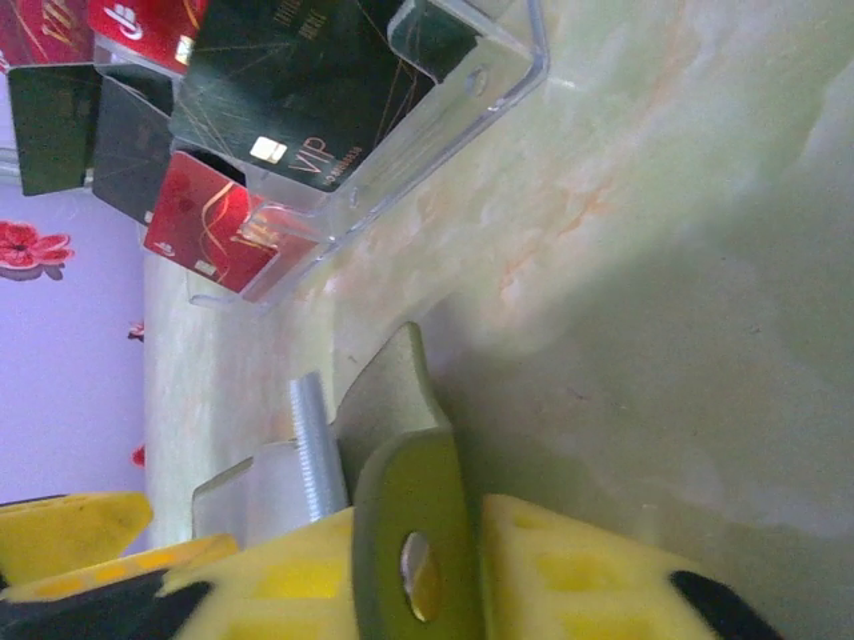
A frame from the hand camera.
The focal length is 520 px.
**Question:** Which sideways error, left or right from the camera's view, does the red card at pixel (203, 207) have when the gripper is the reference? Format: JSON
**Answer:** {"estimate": "left"}

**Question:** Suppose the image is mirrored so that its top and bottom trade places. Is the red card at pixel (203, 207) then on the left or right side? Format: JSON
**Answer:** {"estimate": "left"}

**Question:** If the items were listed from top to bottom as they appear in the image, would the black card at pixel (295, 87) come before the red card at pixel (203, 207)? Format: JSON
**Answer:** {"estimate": "yes"}

